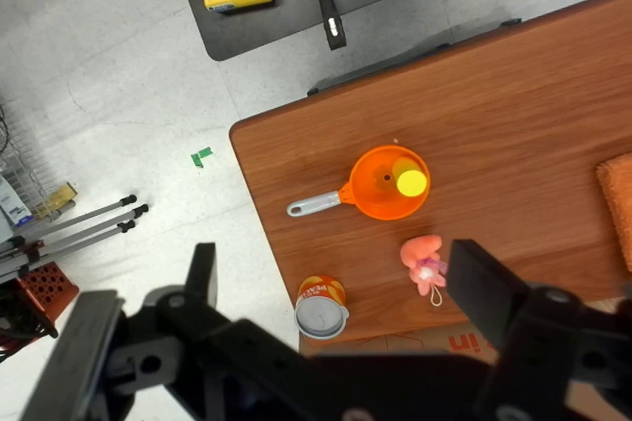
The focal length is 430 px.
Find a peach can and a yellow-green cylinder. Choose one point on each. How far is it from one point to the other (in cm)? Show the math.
Peach can: pixel (322, 313), depth ≈ 56.2 cm
Yellow-green cylinder: pixel (411, 183), depth ≈ 45.2 cm
Difference across the image ≈ 18.1 cm
Depth difference = 56.2 − 45.2 = 11.0 cm
Total distance = √(difference across the image² + depth difference²) = √(18.1² + 11.0²) = 21.2 cm
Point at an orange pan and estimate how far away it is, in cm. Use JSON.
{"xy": [374, 200], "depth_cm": 53.7}
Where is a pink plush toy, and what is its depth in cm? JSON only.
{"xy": [418, 257], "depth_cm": 53.8}
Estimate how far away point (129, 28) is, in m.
1.248
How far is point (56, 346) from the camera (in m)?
0.096
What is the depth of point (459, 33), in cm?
110.9
